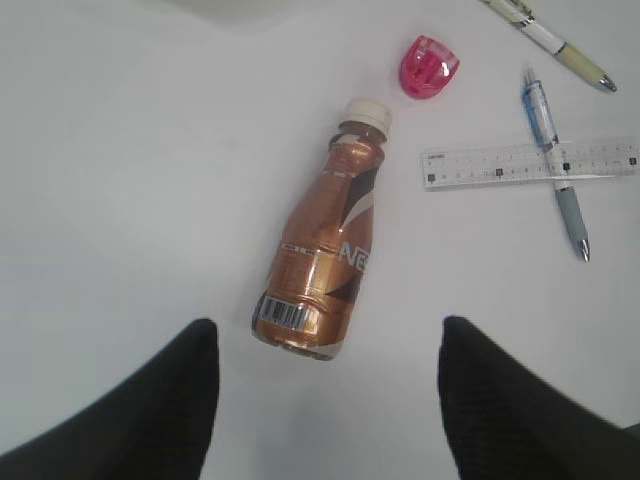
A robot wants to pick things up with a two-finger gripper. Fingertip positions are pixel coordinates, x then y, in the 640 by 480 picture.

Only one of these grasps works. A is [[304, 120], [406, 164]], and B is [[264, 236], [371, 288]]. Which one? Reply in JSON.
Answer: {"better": "B", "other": "off_balance"}

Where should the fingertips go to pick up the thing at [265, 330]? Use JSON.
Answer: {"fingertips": [[275, 202], [386, 242]]}

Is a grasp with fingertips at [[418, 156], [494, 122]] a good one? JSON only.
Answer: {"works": false, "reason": "misses"}

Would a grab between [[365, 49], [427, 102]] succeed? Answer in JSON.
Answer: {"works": false, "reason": "slips"}

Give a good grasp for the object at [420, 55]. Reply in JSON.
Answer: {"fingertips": [[391, 46], [453, 98]]}

